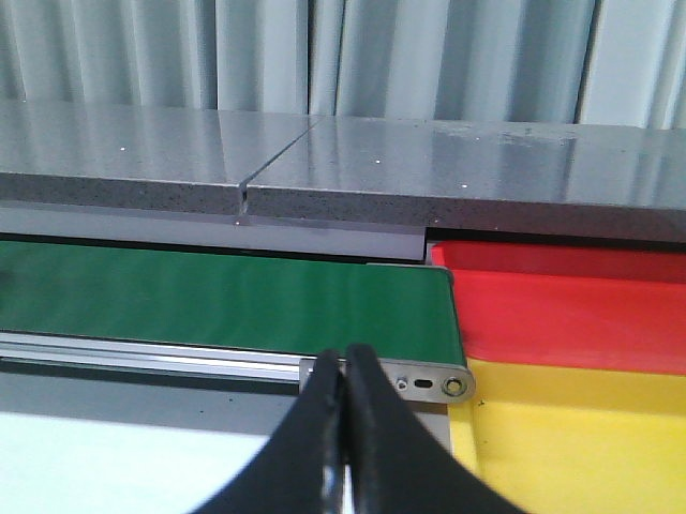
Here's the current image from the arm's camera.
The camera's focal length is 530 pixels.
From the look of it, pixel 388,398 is 0.1 m from the camera.
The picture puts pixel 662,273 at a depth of 0.6 m.
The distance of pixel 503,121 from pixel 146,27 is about 0.8 m.
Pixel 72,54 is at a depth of 1.3 m.
